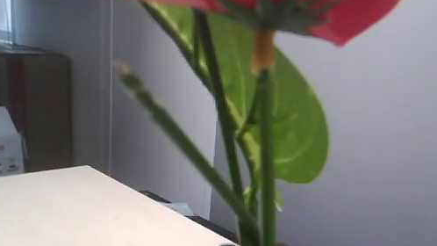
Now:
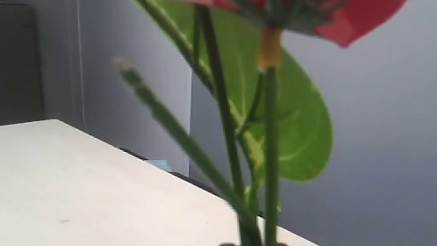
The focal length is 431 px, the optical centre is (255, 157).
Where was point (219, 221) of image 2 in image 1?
out of view
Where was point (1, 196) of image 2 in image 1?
[35, 243]
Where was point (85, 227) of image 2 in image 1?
out of view
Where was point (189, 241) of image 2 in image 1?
out of view
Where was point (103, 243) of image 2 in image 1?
out of view
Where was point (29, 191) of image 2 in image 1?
[61, 239]
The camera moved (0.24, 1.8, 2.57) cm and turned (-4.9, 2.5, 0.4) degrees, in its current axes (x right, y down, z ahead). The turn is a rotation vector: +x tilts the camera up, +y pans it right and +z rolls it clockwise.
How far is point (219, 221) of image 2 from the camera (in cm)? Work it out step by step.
In image 1: out of view, so can't triangulate
Estimated depth ≈ 54.0 cm
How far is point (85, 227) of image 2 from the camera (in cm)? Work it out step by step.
In image 1: out of view, so can't triangulate
Estimated depth ≈ 49.4 cm
